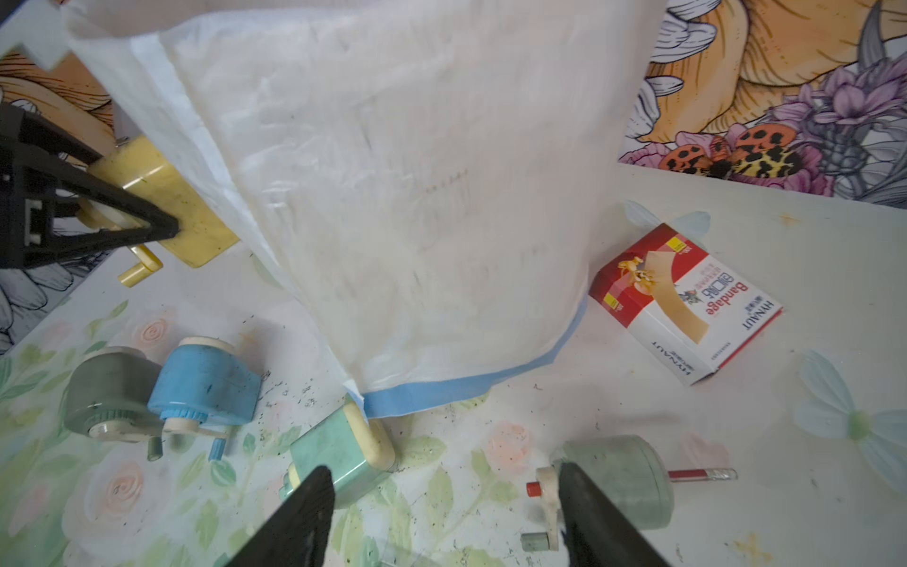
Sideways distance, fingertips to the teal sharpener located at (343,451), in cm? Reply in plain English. It comes to 8.0 centimeters to the left.
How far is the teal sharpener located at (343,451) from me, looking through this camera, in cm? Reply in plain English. Maybe 24.6 centimeters.
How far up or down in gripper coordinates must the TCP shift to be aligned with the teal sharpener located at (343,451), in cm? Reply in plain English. Move 12.2 centimeters down.
